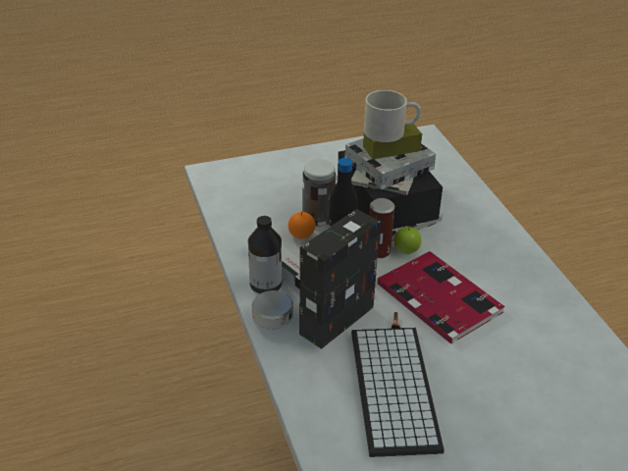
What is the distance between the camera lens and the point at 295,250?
1.882 meters

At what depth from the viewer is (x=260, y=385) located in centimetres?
250.3

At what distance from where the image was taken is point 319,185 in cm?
187.6

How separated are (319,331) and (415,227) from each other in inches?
17.39

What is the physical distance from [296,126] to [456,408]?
7.634 feet

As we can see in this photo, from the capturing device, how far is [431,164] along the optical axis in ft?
6.287

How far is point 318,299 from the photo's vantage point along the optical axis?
1.570 m

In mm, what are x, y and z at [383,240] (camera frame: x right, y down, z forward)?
(152, 12, 1828)

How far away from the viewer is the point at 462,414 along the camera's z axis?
1.519 meters

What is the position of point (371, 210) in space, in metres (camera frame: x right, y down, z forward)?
(0.124, -0.054, 1.795)

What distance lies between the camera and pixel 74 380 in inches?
98.71

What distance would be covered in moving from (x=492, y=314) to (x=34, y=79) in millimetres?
2985

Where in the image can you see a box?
(395, 146)

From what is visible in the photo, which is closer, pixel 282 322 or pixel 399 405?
pixel 399 405

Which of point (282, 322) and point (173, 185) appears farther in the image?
point (173, 185)

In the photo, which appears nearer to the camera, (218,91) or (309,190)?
(309,190)

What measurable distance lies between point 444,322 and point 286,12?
331.6 cm

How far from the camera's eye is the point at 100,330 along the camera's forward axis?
8.775ft
